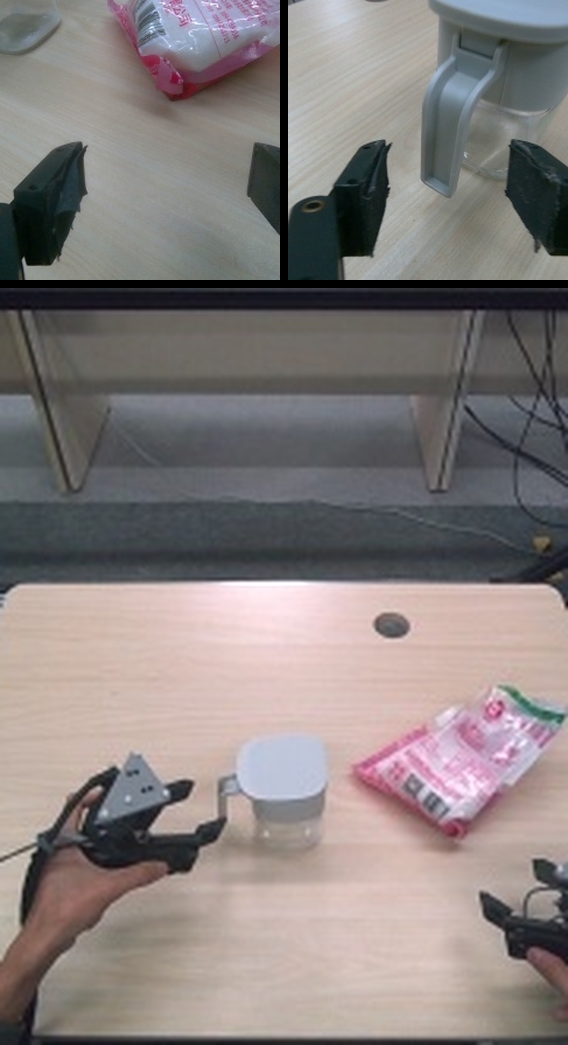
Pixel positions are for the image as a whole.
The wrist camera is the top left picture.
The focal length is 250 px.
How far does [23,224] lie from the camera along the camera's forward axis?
0.066 metres

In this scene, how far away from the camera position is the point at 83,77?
0.208m

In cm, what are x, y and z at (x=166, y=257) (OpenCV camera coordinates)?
(1.3, 5.8, 12.6)

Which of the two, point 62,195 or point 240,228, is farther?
point 240,228

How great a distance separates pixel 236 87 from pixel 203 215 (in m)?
0.102

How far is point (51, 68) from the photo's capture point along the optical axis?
21.9 centimetres

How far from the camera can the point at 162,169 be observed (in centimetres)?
15.4

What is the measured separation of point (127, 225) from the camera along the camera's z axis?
0.137 metres

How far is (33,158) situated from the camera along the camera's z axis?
0.167 meters

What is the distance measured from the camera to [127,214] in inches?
5.52

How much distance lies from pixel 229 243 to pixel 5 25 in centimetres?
23.3

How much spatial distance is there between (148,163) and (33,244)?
97 mm

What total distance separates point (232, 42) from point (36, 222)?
138mm

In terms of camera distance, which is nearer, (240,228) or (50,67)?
(240,228)

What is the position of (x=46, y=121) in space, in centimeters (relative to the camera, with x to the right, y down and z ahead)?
(-6.8, -1.3, 18.5)

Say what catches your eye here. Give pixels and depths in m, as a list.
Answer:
- jar [5,19]: 0.209 m

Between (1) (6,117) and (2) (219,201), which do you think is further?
(1) (6,117)

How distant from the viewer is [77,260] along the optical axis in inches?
5.08
